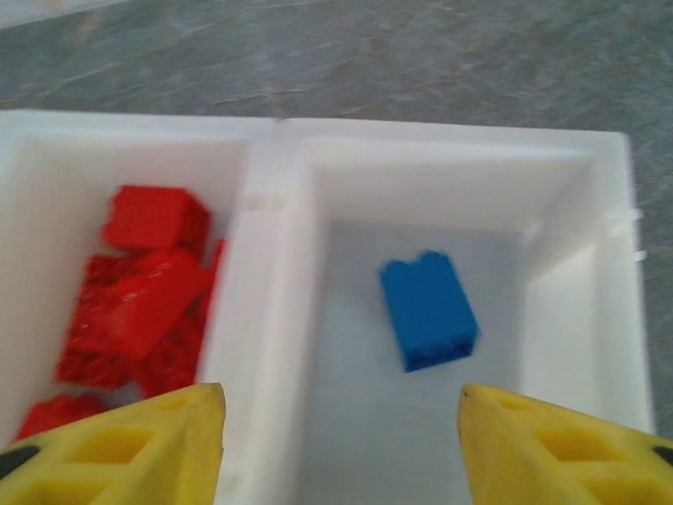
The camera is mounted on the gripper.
Input: How far away from the viewer does the containers near (x=263, y=305) sit?
Output: Relative to the camera, the containers near (x=263, y=305) sits at a depth of 0.133 meters.
Input: How far away from the viewer does the red legos near (x=136, y=296) sit?
Output: Relative to the camera, the red legos near (x=136, y=296) sits at a depth of 0.178 meters.
Input: How far away from the viewer does the single blue lego near (x=425, y=309) sit?
Output: Relative to the camera, the single blue lego near (x=425, y=309) sits at a depth of 0.172 meters.
Input: To grasp the single blue lego near (x=425, y=309), what opening width is needed?
Output: The single blue lego near (x=425, y=309) is approximately 0.033 meters in width.
Input: Estimate the physical length of the single blue lego near (x=425, y=309) from the picture.
Output: Along its longest axis, the single blue lego near (x=425, y=309) measures 0.049 meters.
